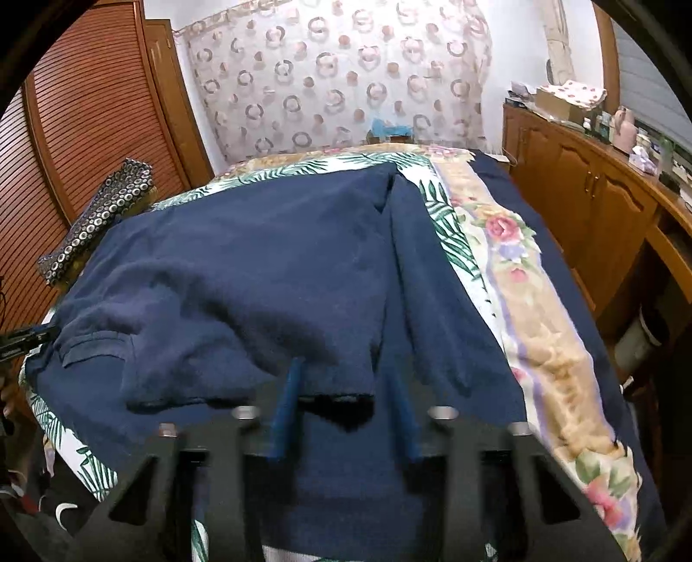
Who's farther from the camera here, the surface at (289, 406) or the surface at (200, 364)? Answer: surface at (200, 364)
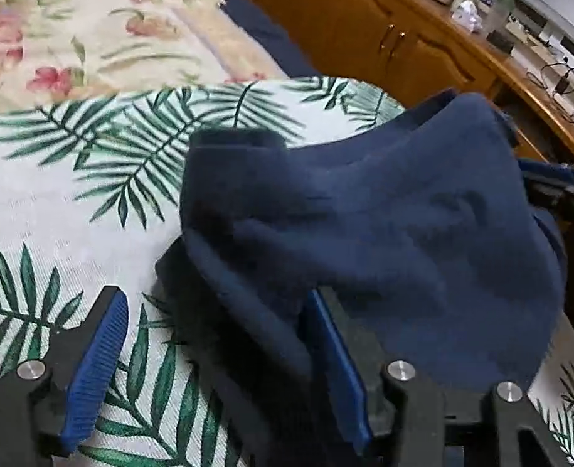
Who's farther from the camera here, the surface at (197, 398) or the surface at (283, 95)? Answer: surface at (283, 95)
